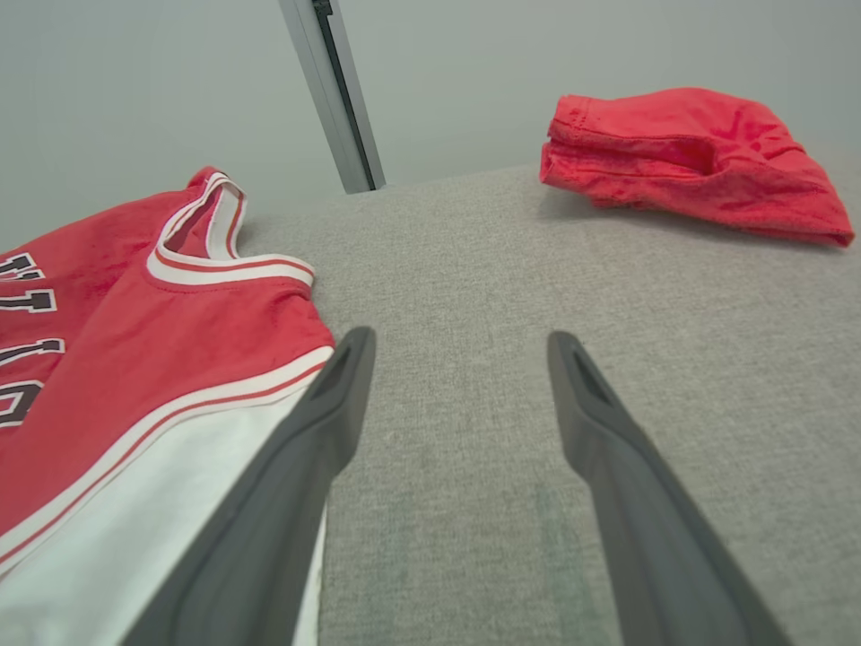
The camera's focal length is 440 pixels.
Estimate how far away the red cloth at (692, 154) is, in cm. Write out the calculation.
Real size ~ 14.1 cm
Endpoints: (549, 129), (828, 178)
Apparent size = sqrt((828 - 549)**2 + (178 - 129)**2) = 283 px
Distance = focal length * real size / apparent size = 440 * 14.1 / 283 = 21.9 cm
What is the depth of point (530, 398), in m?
0.17
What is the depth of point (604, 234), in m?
0.24
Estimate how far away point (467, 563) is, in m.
0.13
